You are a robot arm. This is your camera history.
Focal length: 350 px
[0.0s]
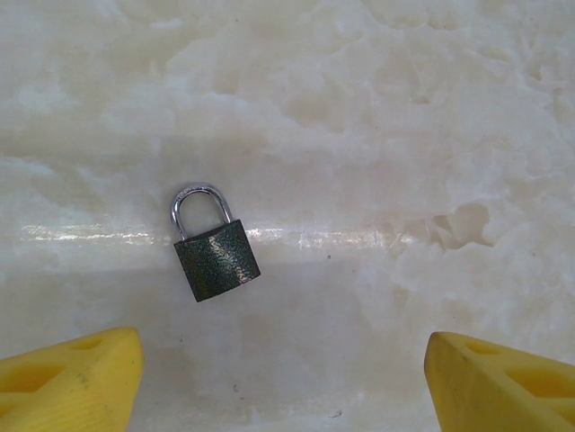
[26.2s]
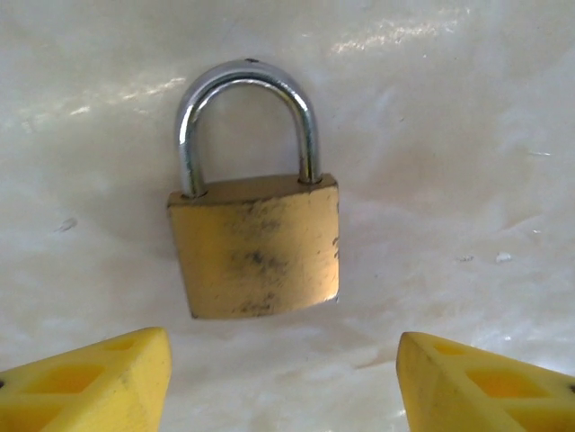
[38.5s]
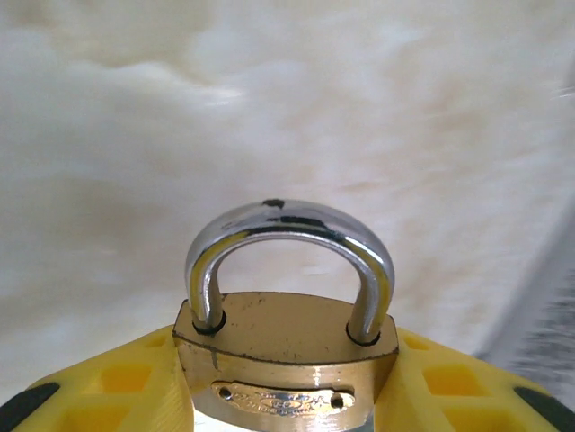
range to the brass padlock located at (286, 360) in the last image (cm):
7
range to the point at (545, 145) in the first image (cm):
22
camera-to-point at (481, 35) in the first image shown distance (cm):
21
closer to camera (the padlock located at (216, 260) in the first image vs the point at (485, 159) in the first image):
padlock located at (216, 260) in the first image
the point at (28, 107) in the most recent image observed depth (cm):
8
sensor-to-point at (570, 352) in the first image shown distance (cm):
23
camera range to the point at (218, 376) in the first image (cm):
17
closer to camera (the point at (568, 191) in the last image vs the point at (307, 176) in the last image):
point at (307, 176) in the last image
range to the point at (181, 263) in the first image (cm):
16
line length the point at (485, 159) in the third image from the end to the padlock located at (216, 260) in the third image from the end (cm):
17
